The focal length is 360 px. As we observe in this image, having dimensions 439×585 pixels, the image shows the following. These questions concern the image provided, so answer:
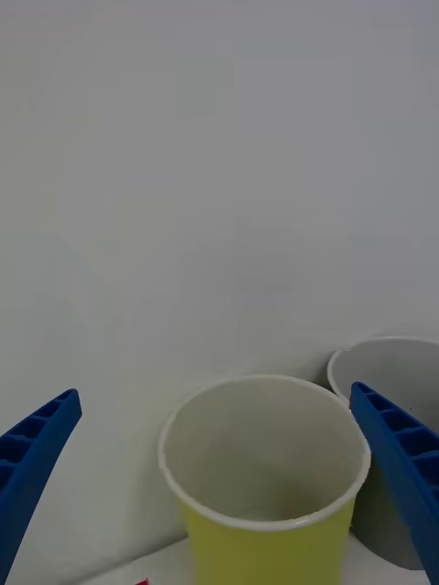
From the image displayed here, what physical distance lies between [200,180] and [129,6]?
0.156m

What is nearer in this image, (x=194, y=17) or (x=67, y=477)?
(x=194, y=17)

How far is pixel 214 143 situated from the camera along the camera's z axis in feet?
1.194

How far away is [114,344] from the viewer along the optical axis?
386 mm

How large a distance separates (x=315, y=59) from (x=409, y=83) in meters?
0.135

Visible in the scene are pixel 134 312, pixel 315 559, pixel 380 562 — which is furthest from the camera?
pixel 380 562

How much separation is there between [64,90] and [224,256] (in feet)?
0.708

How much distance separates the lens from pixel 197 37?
32.9 cm

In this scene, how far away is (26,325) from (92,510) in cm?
25.6

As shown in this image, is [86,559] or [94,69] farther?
[86,559]

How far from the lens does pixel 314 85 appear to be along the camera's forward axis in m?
0.386

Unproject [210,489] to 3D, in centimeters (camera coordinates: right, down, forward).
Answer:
(-0.9, 24.9, 45.5)

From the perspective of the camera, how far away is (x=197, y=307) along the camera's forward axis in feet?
1.344

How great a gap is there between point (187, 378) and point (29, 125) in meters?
0.304

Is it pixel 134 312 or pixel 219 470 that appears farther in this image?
pixel 219 470

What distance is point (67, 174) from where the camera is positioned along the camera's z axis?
0.324 meters

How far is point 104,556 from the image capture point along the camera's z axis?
0.470 m

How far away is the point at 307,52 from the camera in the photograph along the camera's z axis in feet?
1.222

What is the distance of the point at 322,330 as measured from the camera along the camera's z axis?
48.9 cm

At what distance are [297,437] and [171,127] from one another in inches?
15.04

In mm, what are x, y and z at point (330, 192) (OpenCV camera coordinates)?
(135, -123, 431)

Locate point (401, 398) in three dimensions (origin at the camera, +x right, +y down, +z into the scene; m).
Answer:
(0.270, 0.153, 0.526)

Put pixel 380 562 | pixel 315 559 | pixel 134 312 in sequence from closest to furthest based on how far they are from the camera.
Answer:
pixel 315 559
pixel 134 312
pixel 380 562
